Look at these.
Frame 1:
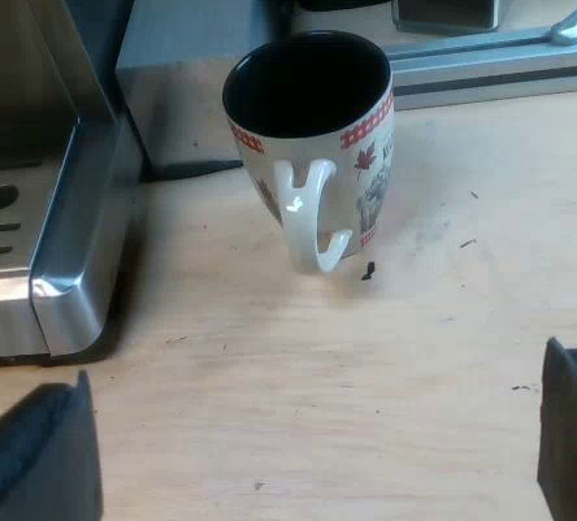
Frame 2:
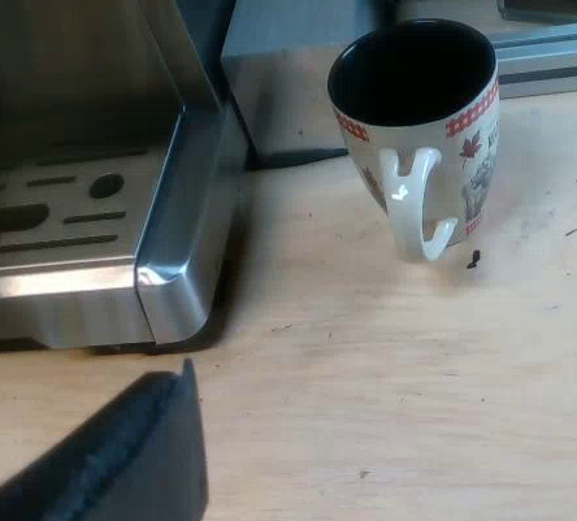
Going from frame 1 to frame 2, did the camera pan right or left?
left
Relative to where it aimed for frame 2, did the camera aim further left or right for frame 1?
right
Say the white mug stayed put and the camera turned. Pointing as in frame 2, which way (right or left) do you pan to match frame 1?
right
